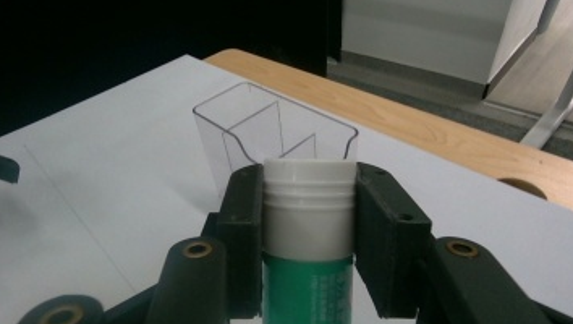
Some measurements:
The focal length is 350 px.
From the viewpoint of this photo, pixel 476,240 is 29.0 centimetres away.
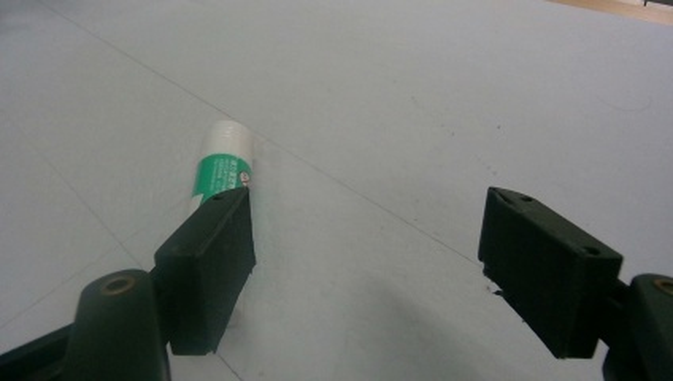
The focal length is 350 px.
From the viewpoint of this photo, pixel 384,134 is 20.5 centimetres away.
